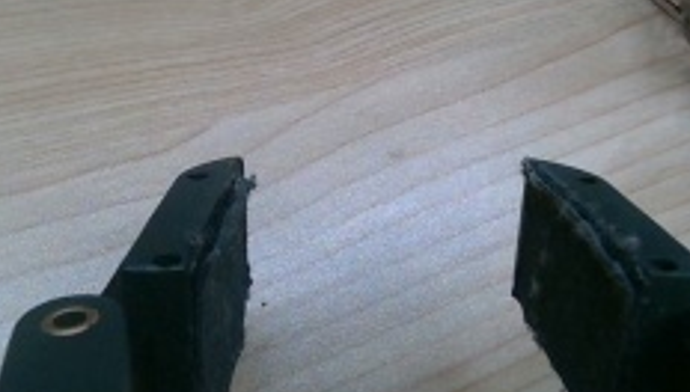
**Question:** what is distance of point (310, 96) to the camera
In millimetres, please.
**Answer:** Approx. 148 mm

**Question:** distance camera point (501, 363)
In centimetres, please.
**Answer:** Approx. 12.1 cm

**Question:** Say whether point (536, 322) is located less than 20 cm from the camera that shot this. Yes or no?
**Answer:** Yes

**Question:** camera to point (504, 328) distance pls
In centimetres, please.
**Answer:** Approx. 12.5 cm

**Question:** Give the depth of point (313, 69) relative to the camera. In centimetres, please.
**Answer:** Approx. 15.2 cm

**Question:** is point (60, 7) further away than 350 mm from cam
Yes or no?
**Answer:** No

